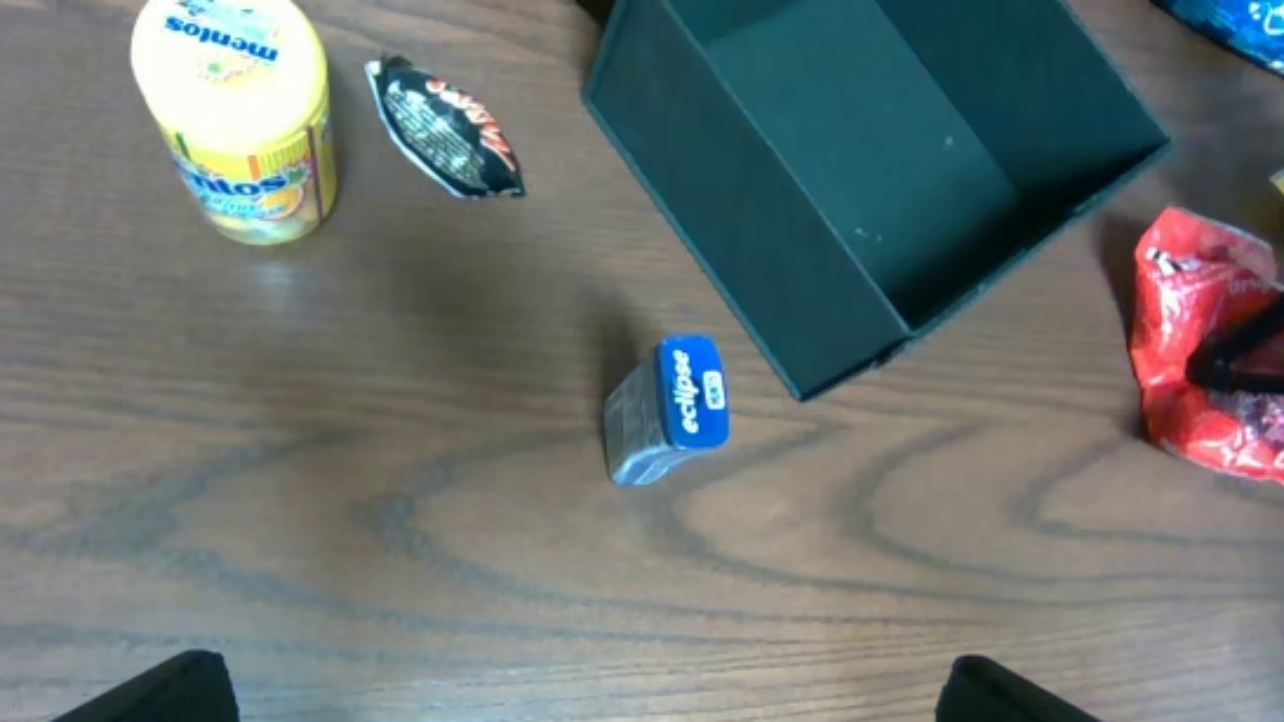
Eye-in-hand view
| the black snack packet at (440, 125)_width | 3.7 centimeters |
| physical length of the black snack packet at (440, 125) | 7.8 centimeters |
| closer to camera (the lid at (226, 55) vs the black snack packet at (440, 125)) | The lid |
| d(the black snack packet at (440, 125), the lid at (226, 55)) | 10.9 centimeters |
